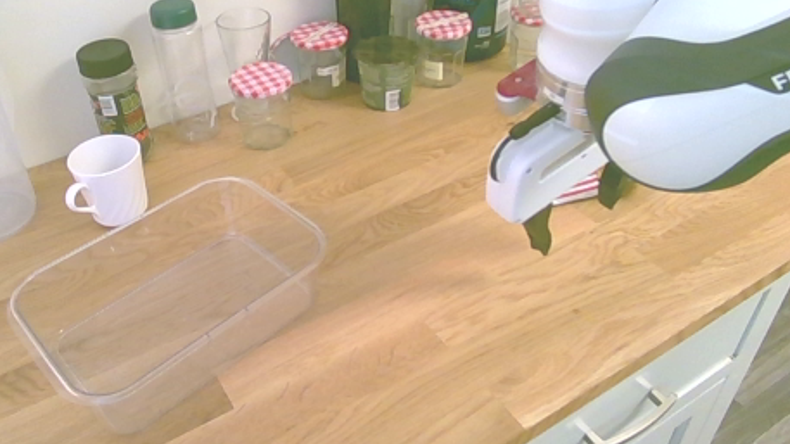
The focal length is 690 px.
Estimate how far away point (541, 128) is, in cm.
52.9
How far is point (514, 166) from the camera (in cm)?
52.4
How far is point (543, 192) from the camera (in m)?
0.56
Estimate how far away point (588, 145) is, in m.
0.56
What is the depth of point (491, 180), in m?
0.55
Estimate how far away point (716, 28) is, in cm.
35.3
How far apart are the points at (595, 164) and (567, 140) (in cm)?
6.5
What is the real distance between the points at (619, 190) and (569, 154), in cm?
13.5
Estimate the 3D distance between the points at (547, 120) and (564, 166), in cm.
5.2
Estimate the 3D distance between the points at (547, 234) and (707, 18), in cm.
29.1
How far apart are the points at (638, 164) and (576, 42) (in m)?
0.12
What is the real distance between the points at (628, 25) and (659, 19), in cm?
5.9
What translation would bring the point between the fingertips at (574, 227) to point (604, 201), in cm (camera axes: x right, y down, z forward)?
3.2, -2.5, 0.7
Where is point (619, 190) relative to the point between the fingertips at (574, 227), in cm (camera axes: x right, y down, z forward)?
3.5, -3.6, -2.0
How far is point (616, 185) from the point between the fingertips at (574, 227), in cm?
5.5
